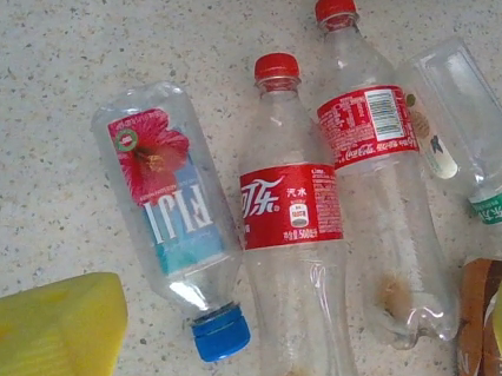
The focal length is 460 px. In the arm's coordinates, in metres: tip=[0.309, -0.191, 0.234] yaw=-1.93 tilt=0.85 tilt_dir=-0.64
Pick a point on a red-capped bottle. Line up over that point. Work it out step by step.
Red-capped bottle: at (295, 256)
Going straight down, the gripper lands at: (213, 294)
Error right in the picture ≈ 0.043 m
Error up in the picture ≈ 0.022 m
Picture right, in the arm's axes = (cos(yaw), sin(yaw)) = (cos(-1.93), sin(-1.93)) = (-0.352, -0.936)
Picture up, in the arm's axes = (-sin(yaw), cos(yaw)) = (0.936, -0.352)
Move = error right × picture right + error up × picture up = 0.043 × (-0.352, -0.936) + 0.022 × (0.936, -0.352) = (0.005, -0.048) m
Goal = tip + move = (0.309, -0.191) + (0.005, -0.048) = (0.314, -0.239) m
Length of the move = √(0.005² + (-0.048)²) = 0.048 m
Lined up already (within 0.02 m)? 0.048 ≥ 0.02, so no
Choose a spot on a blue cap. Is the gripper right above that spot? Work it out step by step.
Blue cap: at (222, 335)
Going straight down, the gripper lands at: (213, 294)
Error right in the picture ≈ 0.007 m
Error up in the picture ≈ -0.021 m
Picture right, in the arm's axes = (cos(yaw), sin(yaw)) = (cos(-1.93), sin(-1.93)) = (-0.352, -0.936)
Picture up, in the arm's axes = (-sin(yaw), cos(yaw)) = (0.936, -0.352)
Move = error right × picture right + error up × picture up = 0.007 × (-0.352, -0.936) + (-0.021) × (0.936, -0.352) = (-0.022, 0.001) m
Goal = tip + move = (0.309, -0.191) + (-0.022, 0.001) = (0.287, -0.190) m
Length of the move = √((-0.022)² + 0.001²) = 0.022 m
Lined up (within 0.02 m)? 0.022 ≥ 0.02, so no
